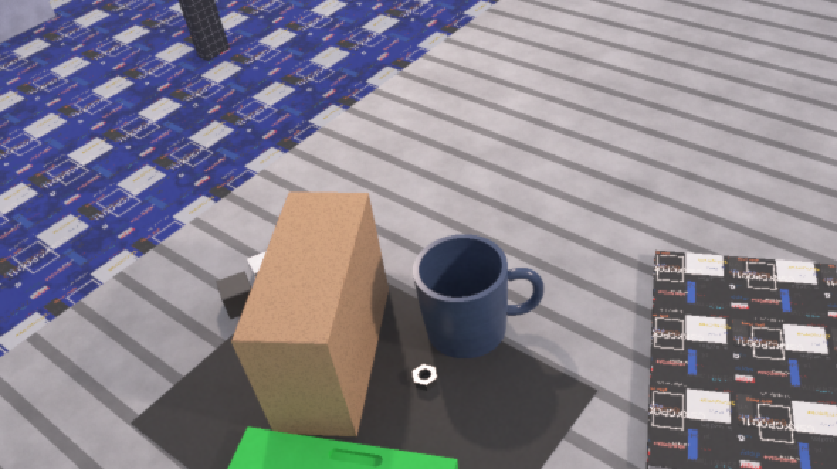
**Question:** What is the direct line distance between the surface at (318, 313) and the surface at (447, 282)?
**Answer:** Around 0.173 meters.

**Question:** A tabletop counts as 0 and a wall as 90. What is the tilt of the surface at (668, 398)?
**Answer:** Around 0 degrees.

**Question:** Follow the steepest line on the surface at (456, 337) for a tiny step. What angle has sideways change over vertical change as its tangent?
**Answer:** Around 4 degrees.

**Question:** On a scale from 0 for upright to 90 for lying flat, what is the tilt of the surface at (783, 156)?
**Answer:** Around 90 degrees.

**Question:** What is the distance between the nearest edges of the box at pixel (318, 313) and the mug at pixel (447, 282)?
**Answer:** Around 0.041 meters.

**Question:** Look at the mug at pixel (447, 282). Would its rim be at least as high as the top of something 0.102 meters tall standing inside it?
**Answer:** No.

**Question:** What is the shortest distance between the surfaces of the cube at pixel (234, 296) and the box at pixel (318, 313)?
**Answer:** Around 0.053 meters.

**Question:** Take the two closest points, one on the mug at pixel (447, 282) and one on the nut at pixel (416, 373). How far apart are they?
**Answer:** Around 0.022 meters.

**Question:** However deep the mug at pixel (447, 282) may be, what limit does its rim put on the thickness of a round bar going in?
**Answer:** Around 0.072 meters.

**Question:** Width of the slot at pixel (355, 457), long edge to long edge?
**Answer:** Around 0.011 meters.

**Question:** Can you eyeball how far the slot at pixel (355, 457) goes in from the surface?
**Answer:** Around 0.005 meters.

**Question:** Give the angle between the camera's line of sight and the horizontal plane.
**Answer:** Around 42 degrees.

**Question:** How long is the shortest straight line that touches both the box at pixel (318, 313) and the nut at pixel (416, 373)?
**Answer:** Around 0.040 meters.

